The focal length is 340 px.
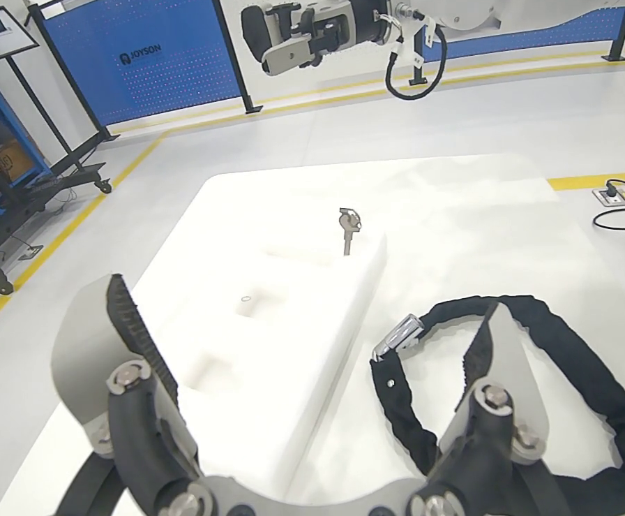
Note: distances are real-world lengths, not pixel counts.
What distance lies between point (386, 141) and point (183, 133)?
1836mm

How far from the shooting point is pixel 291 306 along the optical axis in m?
0.350

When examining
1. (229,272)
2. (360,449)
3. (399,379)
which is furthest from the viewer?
(229,272)

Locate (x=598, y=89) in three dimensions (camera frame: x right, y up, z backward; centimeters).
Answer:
(180.0, 106.6, -206.0)

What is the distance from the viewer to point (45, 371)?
1.167 m

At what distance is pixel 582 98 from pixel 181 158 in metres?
2.692

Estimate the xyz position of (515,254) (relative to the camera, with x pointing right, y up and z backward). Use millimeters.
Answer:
(248, 5, -401)

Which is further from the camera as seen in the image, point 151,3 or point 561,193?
point 151,3

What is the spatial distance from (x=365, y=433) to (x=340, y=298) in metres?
0.133

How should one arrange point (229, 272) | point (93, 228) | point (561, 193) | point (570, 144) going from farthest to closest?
point (93, 228) > point (570, 144) > point (561, 193) > point (229, 272)

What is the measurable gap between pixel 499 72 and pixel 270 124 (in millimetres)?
1778

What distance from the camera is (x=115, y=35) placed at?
2.686m

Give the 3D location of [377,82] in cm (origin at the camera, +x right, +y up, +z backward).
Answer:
(54.6, 146.7, -287.7)

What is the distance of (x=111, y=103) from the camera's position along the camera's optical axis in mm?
3051

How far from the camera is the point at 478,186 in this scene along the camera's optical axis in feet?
1.717

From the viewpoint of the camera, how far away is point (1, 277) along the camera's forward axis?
156.3 cm

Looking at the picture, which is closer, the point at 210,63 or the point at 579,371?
the point at 579,371

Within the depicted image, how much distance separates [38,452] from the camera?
30.3 centimetres

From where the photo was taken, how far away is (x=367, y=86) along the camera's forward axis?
2854mm

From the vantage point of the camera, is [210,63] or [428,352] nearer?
[428,352]

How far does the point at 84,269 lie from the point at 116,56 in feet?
6.963

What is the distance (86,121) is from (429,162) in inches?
139.16

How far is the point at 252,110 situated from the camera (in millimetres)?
2916
